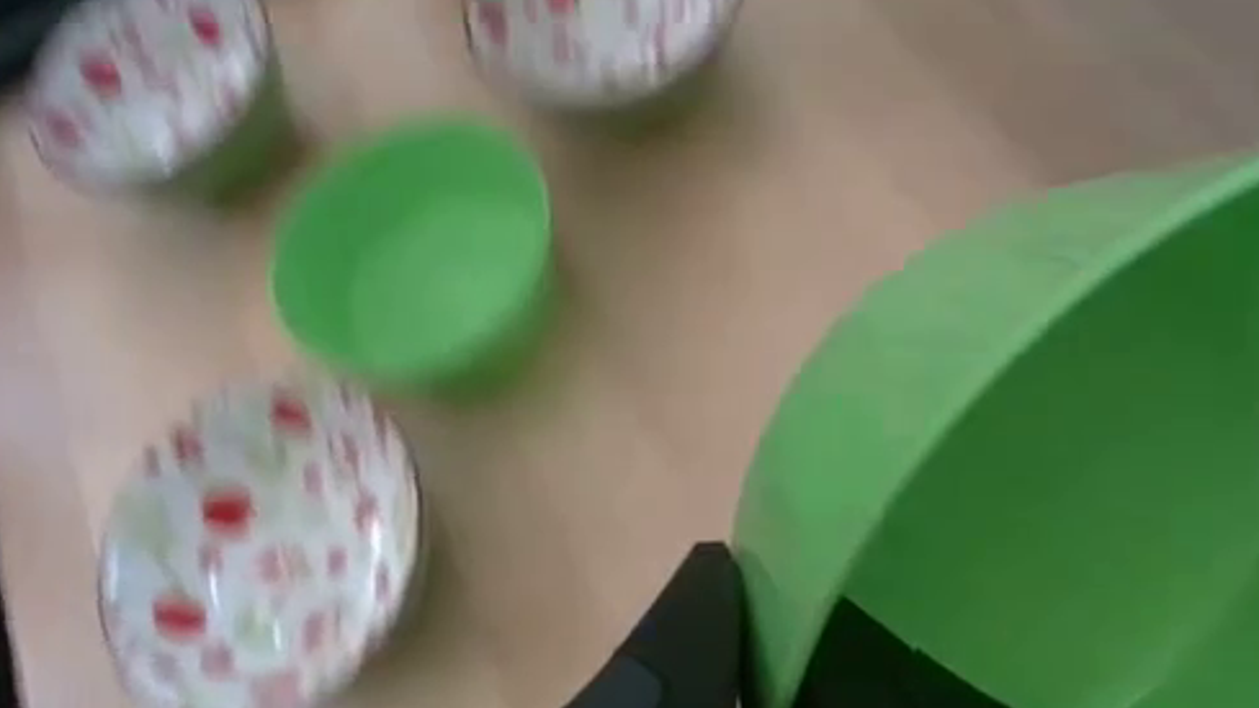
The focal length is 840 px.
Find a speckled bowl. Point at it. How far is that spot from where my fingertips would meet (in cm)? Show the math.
Where the fingertips would meet: pixel (758, 590), depth ≈ 10.9 cm
Speckled bowl: pixel (601, 21), depth ≈ 39.5 cm
Forward = object depth - fingertip depth = 39.5 - 10.9 = 28.6 cm
Right of the fingertips ≈ -4.6 cm
Down from the fingertips ≈ -22.0 cm
Straight-line distance = √(forward² + right² + down²) = √(28.6² + (-4.6)² + (-22.0)²) = 36.4 cm
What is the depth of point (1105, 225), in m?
0.073
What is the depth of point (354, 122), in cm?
42.5
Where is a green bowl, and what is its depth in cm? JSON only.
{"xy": [1141, 472], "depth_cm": 13.2}
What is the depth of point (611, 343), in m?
0.354
